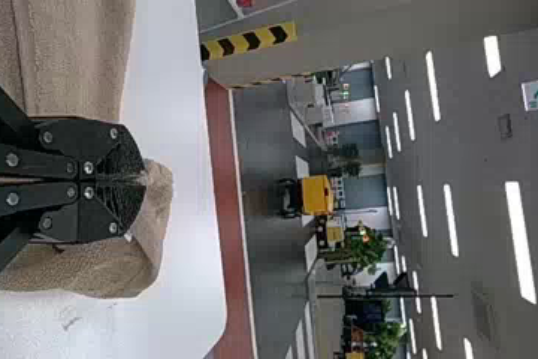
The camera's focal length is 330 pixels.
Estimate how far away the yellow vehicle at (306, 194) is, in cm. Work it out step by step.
Actual size ≈ 52.0 cm
Edge pixels: (305, 178), (308, 214)
Apparent size = √((308 - 305)² + (214 - 178)²) = 36 px
Distance = focal length · actual size / apparent size = 330 · 52.0 / 36 = 476.7 cm
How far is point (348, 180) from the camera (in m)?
13.395
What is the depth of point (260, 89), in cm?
452.0
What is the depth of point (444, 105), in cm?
535.3
